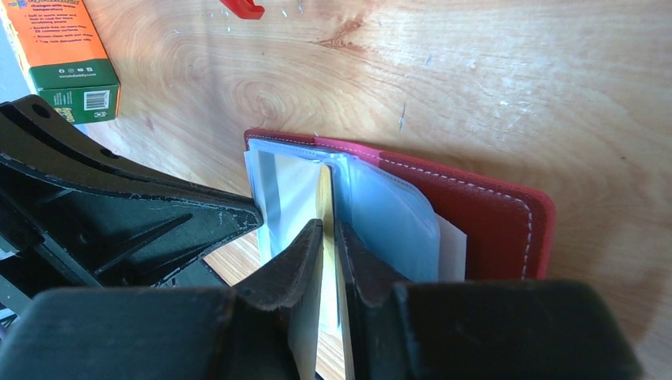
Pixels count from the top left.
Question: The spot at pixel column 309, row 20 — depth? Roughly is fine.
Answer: 0.14 m

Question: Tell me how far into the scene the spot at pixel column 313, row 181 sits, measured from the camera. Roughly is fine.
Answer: 0.16 m

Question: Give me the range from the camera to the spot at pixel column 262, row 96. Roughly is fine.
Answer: 0.17 m

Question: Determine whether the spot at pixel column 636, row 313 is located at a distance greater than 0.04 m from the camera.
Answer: yes

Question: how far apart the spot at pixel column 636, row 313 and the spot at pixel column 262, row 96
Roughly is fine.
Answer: 0.16 m

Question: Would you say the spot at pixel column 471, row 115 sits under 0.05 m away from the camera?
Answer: no

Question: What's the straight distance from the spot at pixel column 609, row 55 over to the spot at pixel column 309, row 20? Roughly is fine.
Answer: 0.10 m

